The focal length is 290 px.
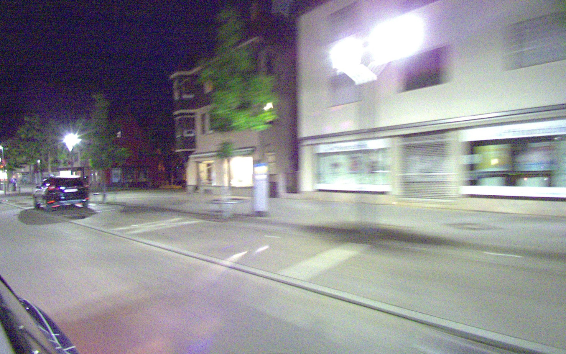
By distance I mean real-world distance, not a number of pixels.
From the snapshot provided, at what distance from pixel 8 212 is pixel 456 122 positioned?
2042 cm

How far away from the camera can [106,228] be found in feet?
29.1

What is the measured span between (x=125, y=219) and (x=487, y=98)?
12845mm

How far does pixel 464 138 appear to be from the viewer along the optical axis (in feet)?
32.8

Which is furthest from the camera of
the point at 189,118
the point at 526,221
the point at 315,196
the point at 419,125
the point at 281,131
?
the point at 189,118

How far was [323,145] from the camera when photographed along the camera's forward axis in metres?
14.3

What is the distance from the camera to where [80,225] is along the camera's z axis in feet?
32.0

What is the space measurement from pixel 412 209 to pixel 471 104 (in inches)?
153

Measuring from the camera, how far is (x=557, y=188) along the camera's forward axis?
8400mm

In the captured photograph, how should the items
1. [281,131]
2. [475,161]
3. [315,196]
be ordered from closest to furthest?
[475,161], [315,196], [281,131]

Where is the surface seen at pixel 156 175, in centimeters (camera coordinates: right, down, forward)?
(-2111, -5, 5103)

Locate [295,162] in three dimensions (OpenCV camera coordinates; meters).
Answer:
(1.12, -0.88, 19.89)

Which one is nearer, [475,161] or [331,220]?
[331,220]

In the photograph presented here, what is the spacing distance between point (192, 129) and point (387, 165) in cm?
1591

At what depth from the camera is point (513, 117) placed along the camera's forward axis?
889 centimetres

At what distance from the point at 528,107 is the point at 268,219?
8381 mm

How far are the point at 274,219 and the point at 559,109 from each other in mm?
8638

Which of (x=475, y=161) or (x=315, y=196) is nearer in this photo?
(x=475, y=161)

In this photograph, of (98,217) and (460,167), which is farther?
(98,217)

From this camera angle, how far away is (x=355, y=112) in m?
12.9

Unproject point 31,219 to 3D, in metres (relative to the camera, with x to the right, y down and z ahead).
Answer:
(-9.72, 1.67, 11.57)

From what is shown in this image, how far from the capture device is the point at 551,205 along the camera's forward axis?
8515mm

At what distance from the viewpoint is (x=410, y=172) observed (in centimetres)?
1145
